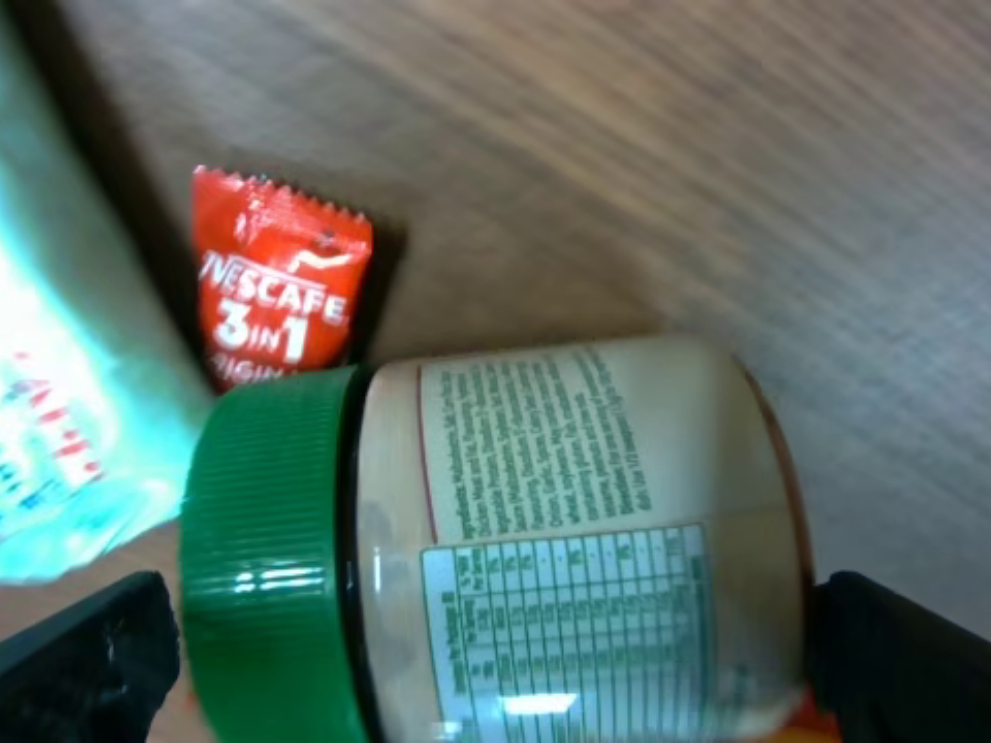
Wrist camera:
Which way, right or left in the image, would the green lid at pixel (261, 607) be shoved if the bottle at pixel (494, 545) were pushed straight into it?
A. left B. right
A
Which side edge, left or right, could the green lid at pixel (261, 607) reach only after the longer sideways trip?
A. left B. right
B
